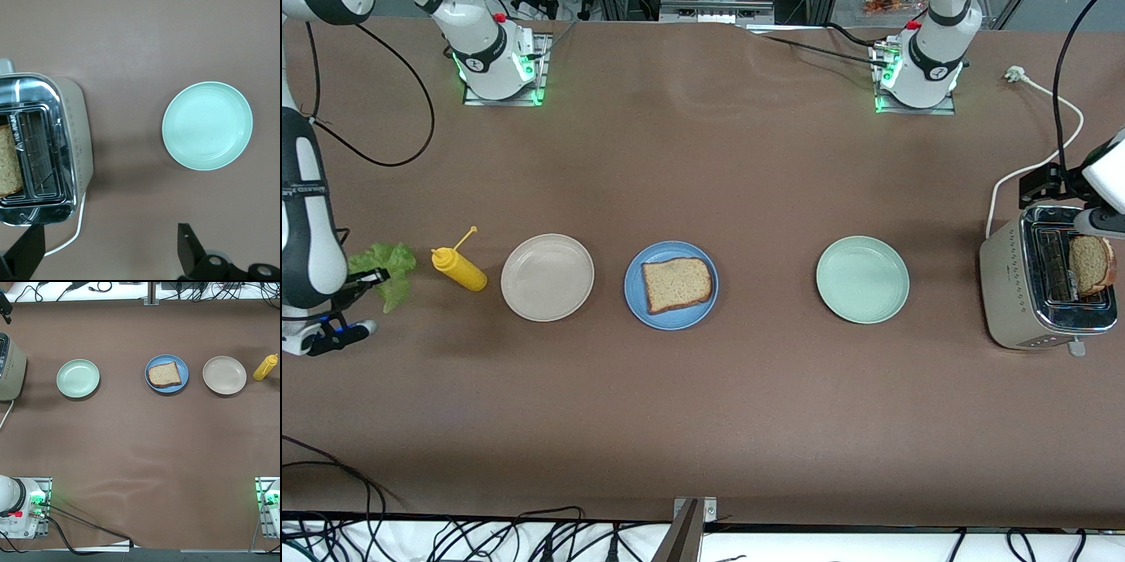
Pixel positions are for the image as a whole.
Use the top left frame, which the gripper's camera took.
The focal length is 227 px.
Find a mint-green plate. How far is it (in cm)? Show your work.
Location: (206, 125)
Opposite edges: (161, 126), (252, 126)
Size in the image = 252 − 161 = 91 px
Physical size ≈ 20.1 cm
Depth = focal length × physical size ÷ size in the image = 227 × 20.1 ÷ 91 = 50.1 cm
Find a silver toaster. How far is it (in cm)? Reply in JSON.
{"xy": [74, 134], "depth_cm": 37.7}
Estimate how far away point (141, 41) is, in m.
0.478
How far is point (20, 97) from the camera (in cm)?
32.7
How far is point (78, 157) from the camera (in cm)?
39.5
